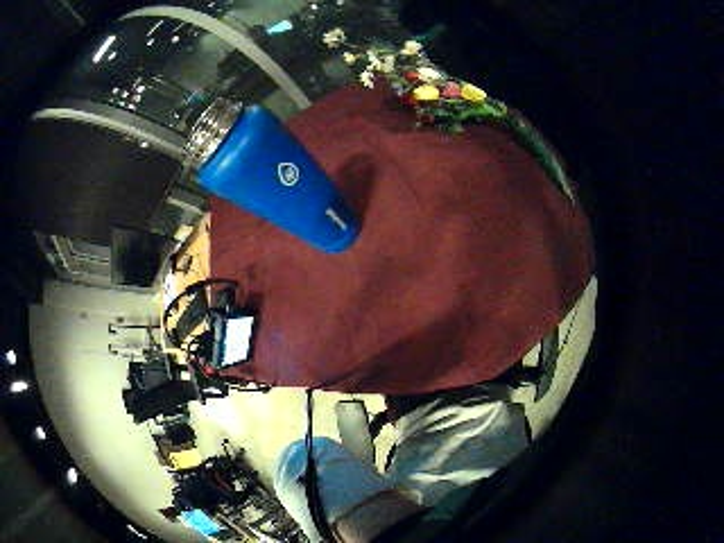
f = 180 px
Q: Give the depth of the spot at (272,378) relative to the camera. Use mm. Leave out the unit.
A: 403
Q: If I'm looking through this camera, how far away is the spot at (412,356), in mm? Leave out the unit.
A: 256
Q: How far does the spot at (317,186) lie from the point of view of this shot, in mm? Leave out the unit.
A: 178
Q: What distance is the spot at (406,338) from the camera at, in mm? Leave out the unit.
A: 264
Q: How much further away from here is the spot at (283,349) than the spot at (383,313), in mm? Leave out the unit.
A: 102
